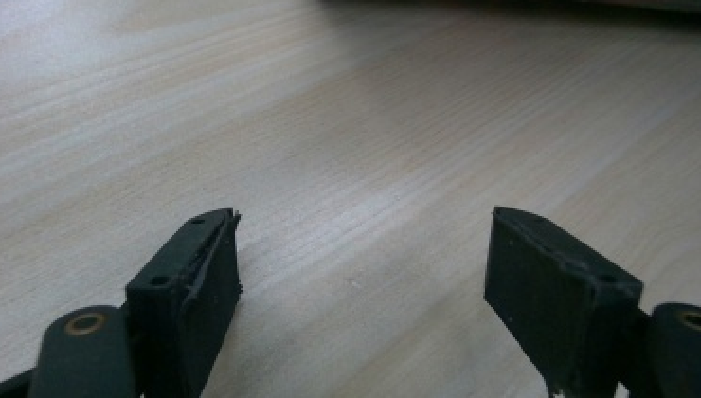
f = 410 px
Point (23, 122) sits 11.6cm from the camera.
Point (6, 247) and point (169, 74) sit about 6.9cm from each other.
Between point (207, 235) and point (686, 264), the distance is 15.2cm.
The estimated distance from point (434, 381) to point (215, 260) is 6.6cm.
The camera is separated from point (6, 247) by 10.0cm.
